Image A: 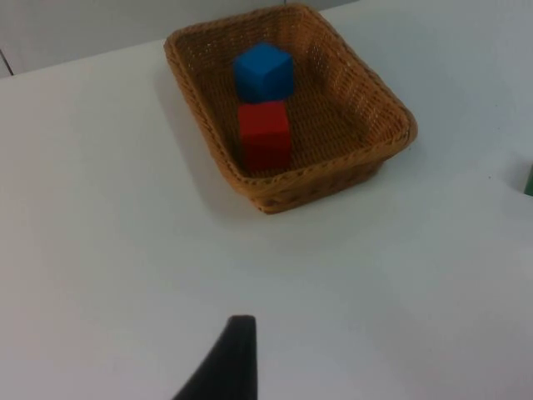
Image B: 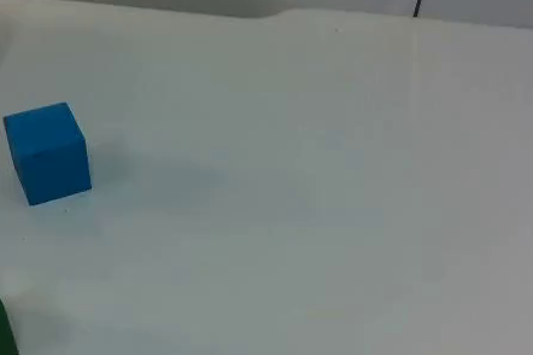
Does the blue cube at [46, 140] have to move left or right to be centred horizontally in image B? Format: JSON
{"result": "right"}
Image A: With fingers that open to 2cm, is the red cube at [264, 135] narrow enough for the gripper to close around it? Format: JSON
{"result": false}
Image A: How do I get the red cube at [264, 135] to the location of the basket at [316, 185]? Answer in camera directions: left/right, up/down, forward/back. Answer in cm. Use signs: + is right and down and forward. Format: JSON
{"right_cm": 5, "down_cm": 5, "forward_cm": -1}
